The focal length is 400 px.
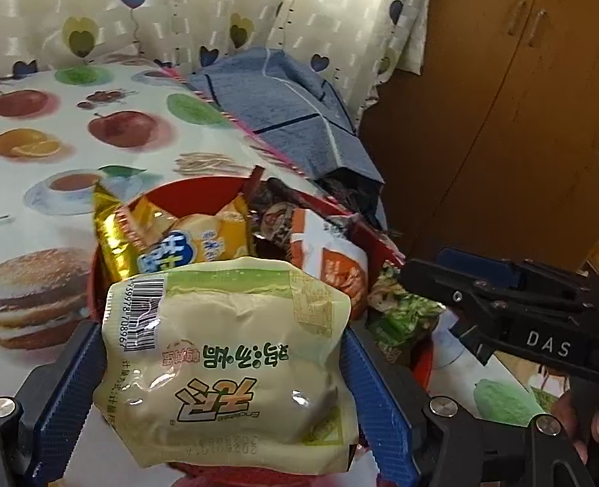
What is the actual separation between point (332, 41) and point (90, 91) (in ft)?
1.968

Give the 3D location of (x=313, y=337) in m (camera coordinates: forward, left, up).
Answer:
(0.108, -0.004, -0.026)

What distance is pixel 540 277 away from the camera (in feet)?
0.706

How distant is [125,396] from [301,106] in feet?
2.133

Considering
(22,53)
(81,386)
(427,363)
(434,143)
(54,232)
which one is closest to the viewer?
(81,386)

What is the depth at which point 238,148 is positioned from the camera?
1.443 ft

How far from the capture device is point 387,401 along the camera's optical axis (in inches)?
3.32

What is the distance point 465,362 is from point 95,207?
1.036ft

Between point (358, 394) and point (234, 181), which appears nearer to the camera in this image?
point (358, 394)

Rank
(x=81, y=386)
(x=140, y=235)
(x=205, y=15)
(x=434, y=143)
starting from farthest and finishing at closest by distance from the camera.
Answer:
(x=434, y=143) → (x=205, y=15) → (x=140, y=235) → (x=81, y=386)

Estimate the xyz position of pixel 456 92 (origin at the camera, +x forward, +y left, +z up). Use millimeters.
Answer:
(881, -407, 360)

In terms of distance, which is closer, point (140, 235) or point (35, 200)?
point (140, 235)

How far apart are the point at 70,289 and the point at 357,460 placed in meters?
0.219

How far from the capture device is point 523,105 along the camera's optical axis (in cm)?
77.5

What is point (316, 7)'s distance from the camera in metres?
0.780

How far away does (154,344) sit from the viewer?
3.91 inches

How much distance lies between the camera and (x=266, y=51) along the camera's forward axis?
77.2cm

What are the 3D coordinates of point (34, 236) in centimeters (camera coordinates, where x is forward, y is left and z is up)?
(24.8, 19.7, 0.4)

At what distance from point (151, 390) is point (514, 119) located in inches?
37.62

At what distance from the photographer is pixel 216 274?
0.382 ft

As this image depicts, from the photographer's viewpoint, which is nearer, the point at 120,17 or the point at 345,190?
the point at 120,17

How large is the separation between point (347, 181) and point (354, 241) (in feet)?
1.379

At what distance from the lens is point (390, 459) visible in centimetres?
7.8
